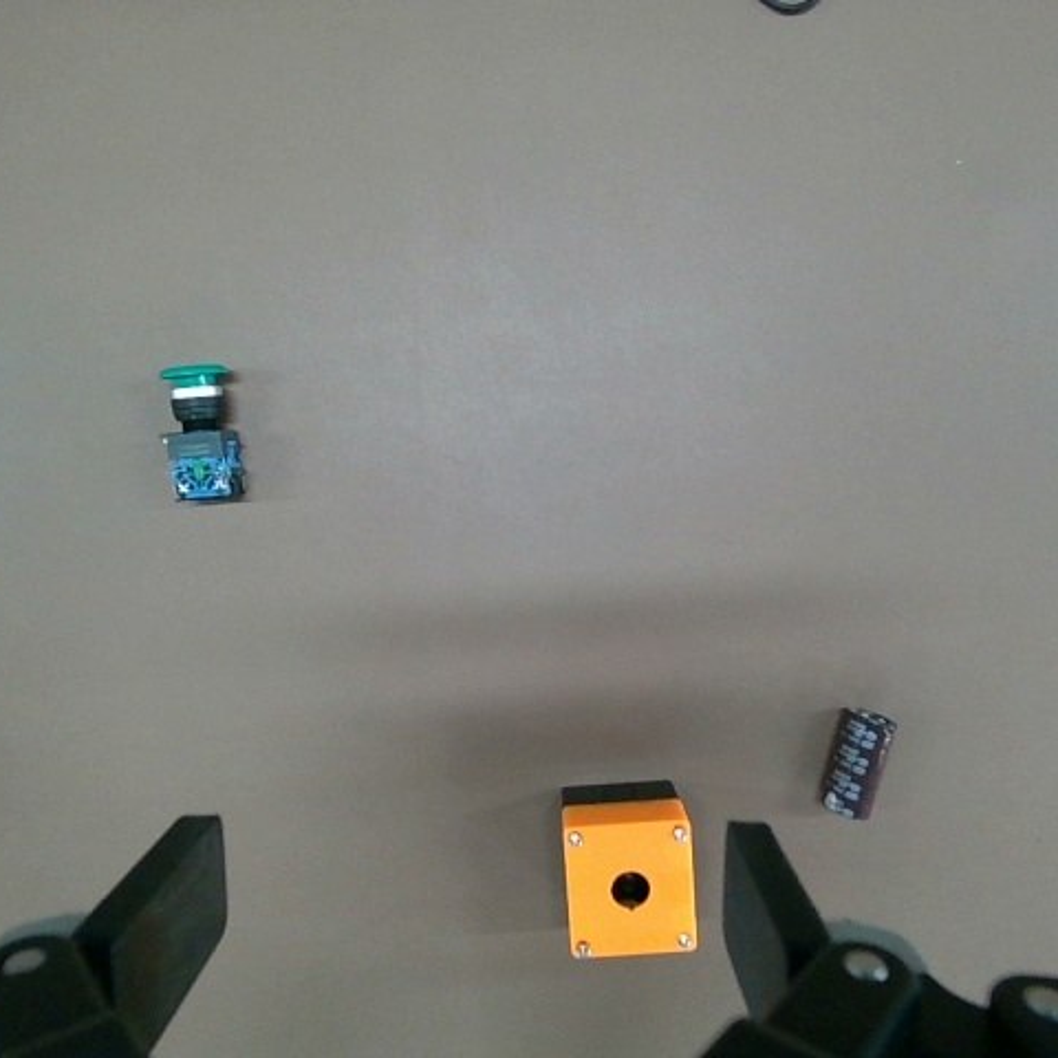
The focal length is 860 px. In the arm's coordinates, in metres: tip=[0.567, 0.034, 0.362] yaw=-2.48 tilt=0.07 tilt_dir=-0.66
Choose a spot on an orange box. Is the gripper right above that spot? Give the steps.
Orange box: pixel (629, 849)
Spot straight below the gripper: (526, 599)
Error right in the picture ≈ 0.057 m
Error up in the picture ≈ -0.135 m
Picture right, in the arm's axes = (cos(yaw), sin(yaw)) = (cos(-2.48), sin(-2.48)) = (-0.789, -0.614)
Picture up, in the arm's axes = (-sin(yaw), cos(yaw)) = (0.614, -0.789)
Move = error right × picture right + error up × picture up = 0.057 × (-0.789, -0.614) + (-0.135) × (0.614, -0.789) = (-0.128, 0.072) m
Goal = tip + move = (0.567, 0.034) + (-0.128, 0.072) = (0.439, 0.106) m
Length of the move = √((-0.128)² + 0.072²) = 0.147 m
Lined up (within 0.02 m)? 0.147 ≥ 0.02, so no
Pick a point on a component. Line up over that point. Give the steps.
Component: pixel (208, 472)
Spot straight below the gripper: (526, 599)
Error right in the picture ≈ -0.183 m
Error up in the picture ≈ 0.082 m
Picture right, in the arm's axes = (cos(yaw), sin(yaw)) = (cos(-2.48), sin(-2.48)) = (-0.789, -0.614)
Picture up, in the arm's axes = (-sin(yaw), cos(yaw)) = (0.614, -0.789)
Move = error right × picture right + error up × picture up = -0.183 × (-0.789, -0.614) + 0.082 × (0.614, -0.789) = (0.195, 0.048) m
Goal = tip + move = (0.567, 0.034) + (0.195, 0.048) = (0.762, 0.082) m
Length of the move = √(0.195² + 0.048²) = 0.201 m
Lined up already (within 0.02 m)? 0.201 ≥ 0.02, so no
